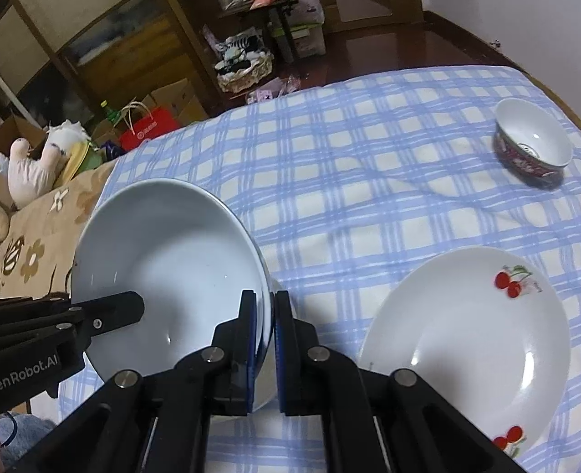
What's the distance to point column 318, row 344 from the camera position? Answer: Approx. 8.9 centimeters.
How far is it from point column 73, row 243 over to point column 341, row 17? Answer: Approx. 203.0 centimeters.
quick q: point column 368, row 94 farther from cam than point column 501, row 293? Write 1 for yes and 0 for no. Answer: 1
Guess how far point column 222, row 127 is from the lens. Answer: Approx. 42.0 centimeters.
